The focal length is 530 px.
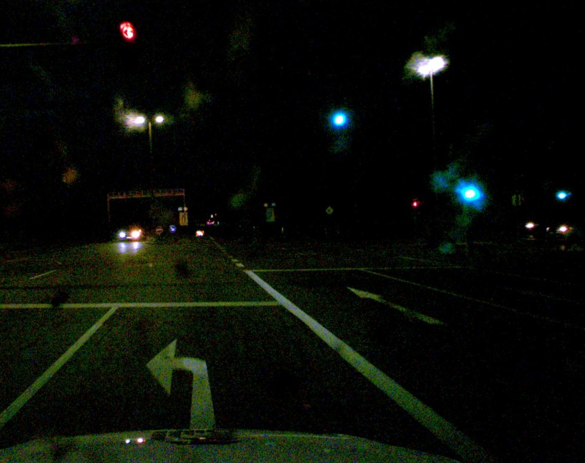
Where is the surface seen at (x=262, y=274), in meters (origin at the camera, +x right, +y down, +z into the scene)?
(-0.99, 1.32, 16.75)

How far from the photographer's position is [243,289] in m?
12.8

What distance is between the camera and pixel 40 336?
705 cm

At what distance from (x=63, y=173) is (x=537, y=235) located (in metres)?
38.4

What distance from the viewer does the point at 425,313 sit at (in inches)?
375

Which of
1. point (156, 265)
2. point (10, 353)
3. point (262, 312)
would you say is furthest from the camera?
point (156, 265)

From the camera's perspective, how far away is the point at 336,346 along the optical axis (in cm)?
693

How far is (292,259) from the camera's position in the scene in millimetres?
23999

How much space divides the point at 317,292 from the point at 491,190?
53.6 metres

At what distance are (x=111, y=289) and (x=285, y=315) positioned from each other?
5.70m

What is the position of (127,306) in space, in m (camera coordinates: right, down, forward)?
(-3.24, 1.46, 10.02)

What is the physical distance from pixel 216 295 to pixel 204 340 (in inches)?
184

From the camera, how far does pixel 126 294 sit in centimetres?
1180

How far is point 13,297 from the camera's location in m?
11.0

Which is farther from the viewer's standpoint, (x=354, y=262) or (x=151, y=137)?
(x=151, y=137)

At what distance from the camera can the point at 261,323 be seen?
8.51 meters

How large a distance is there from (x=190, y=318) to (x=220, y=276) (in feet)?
24.6

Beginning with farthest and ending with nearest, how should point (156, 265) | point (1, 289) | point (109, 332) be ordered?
point (156, 265) > point (1, 289) > point (109, 332)

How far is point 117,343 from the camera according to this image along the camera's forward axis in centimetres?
683

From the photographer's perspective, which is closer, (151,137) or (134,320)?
(134,320)

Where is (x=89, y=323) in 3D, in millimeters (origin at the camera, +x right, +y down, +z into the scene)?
(-3302, 1494, 8218)

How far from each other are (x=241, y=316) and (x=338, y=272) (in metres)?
8.51

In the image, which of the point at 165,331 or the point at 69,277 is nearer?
the point at 165,331
